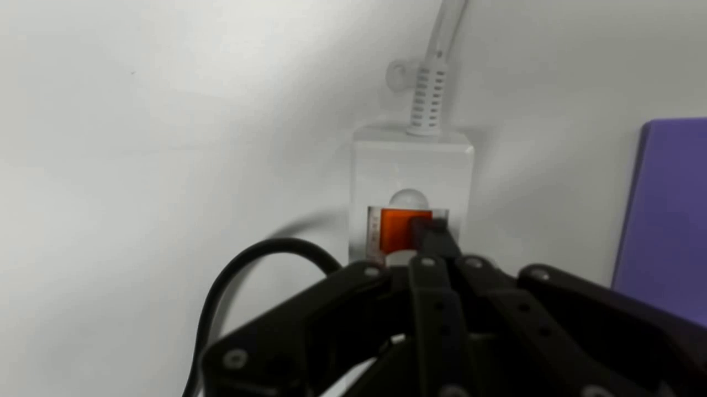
Prompt: How long would a straight line from the purple sheet at (668, 220) to the surface at (157, 74) be? Tell me briefly.
Response: That's roughly 0.257 metres.

Prompt: Guess how far the purple sheet at (668, 220) is from the lens. Tell me briefly.
Response: Around 0.201 metres.

Prompt: At what distance from the camera does the red-orange switch at (395, 229) appear? Tell me briefly.
Response: Somewhere near 0.171 metres.

